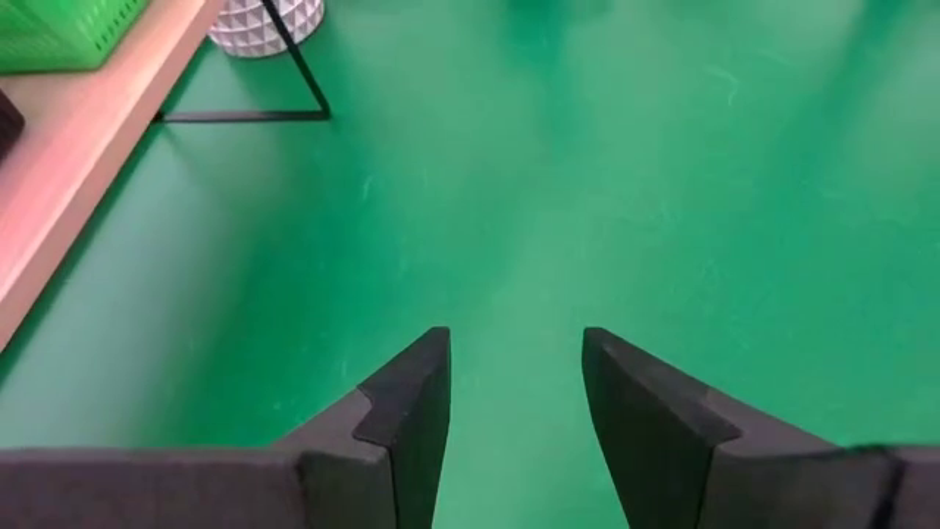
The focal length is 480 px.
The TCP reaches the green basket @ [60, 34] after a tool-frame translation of 231 mm to the left, 87 mm up and 181 mm forward.
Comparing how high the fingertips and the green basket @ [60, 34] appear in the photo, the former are lower.
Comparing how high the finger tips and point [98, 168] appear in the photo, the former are lower.
